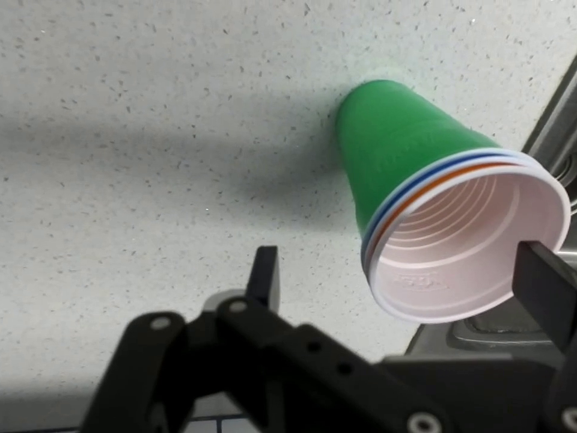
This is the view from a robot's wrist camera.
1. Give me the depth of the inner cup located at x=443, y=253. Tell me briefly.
23.9 cm or so.
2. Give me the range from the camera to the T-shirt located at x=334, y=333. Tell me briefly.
I don't see the T-shirt anywhere in the frame.
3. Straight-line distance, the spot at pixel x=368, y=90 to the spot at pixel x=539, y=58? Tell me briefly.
I get 11.8 cm.
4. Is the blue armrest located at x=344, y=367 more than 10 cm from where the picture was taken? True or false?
The camera can't see the blue armrest from here.
